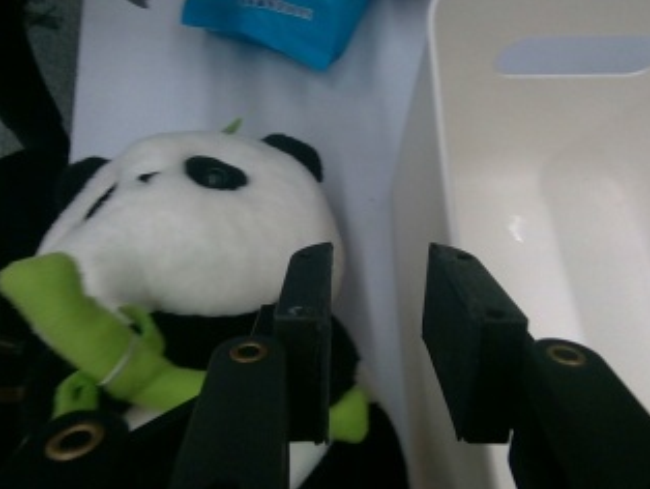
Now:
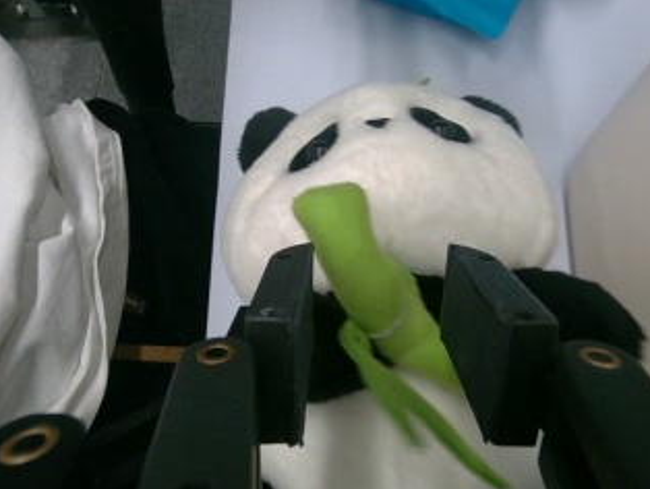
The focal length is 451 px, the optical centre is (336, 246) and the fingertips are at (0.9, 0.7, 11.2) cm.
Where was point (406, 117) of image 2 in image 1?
[176, 169]
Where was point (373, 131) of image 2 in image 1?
[138, 187]
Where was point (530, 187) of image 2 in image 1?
[293, 225]
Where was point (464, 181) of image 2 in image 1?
[215, 228]
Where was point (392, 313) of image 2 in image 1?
[108, 363]
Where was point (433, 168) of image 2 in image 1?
[183, 220]
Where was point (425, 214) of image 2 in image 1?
[174, 262]
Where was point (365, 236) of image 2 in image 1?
[72, 298]
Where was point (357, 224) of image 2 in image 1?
[58, 290]
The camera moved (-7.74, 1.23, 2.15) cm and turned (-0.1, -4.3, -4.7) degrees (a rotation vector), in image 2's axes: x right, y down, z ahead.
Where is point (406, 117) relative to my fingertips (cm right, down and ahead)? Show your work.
In image 1: (176, 169)
Lens distortion: small
Corrected for the turn = (176, 169) rotated by (0.1, 4.3, 4.7) degrees = (220, 159)
Shift in x = 220 - 406 = -186 px
Pixels from centre = 220 - 336 = -116 px
Depth = (focal length * move right - pixels from centre * move ahead) / shift = (451 * (-7.74) - (-116) * 2.15) / (-186) = (-3490.74 - (-249.4)) / (-186) = -3241.34 / (-186) = 17.4 cm
Right of the camera = (x - centre x) * depth / focal length = (406 - 336) * 17.4 / 451 = 2.7 cm
Down from the camera = (y - centre y) * depth / focal length = (117 - 246) * 17.4 / 451 = -5.0 cm
Offset = (right, down, depth) - fingertips = (2.7, -5.0, 17.4) - (0.9, 0.7, 11.2) = (1.8, -5.7, 6.2) cm
Would closing now pinch that exact spot? no
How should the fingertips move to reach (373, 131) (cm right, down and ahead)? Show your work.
In image 1: (138, 187)
Lens distortion: small
Corrected for the turn = (138, 187) rotated by (0.1, 4.3, 4.7) degrees = (182, 174)
Shift in x = 182 - 373 = -191 px
Pixels from centre = 182 - 336 = -154 px
Depth = (focal length * move right - pixels from centre * move ahead) / shift = (451 * (-7.74) - (-154) * 2.15) / (-191) = (-3490.74 - (-331.1)) / (-191) = -3159.64 / (-191) = 16.5 cm
Right of the camera = (x - centre x) * depth / focal length = (373 - 336) * 16.5 / 451 = 1.4 cm
Down from the camera = (y - centre y) * depth / focal length = (131 - 246) * 16.5 / 451 = -4.2 cm
Offset = (right, down, depth) - fingertips = (1.4, -4.2, 16.5) - (0.9, 0.7, 11.2) = (0.5, -4.9, 5.3) cm
Would closing now pinch that exact spot? no
